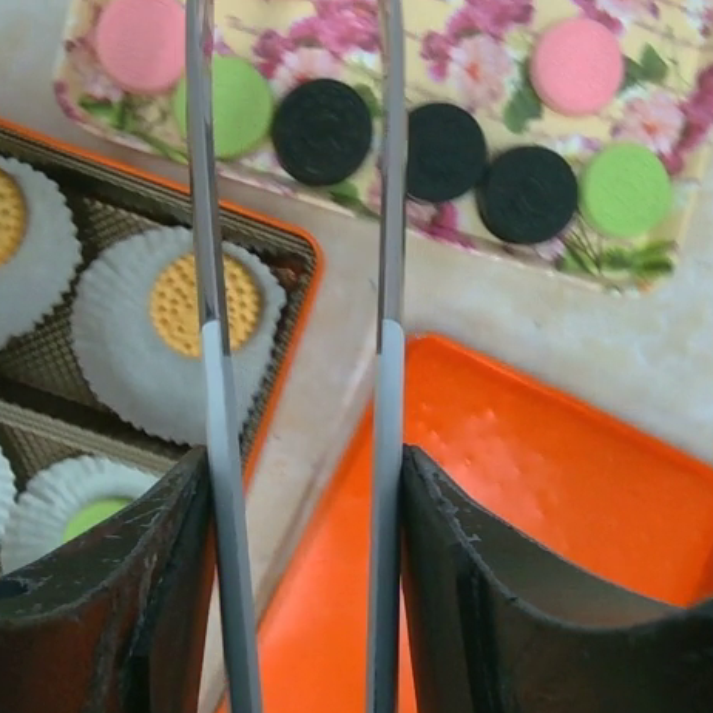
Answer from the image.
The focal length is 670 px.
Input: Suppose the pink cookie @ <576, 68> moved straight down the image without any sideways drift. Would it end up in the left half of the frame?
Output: no
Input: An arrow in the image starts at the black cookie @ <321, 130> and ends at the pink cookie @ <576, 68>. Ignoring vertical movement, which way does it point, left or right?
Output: right
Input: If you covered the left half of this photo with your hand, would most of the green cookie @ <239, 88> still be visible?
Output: no
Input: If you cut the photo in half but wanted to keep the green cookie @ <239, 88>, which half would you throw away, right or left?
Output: right
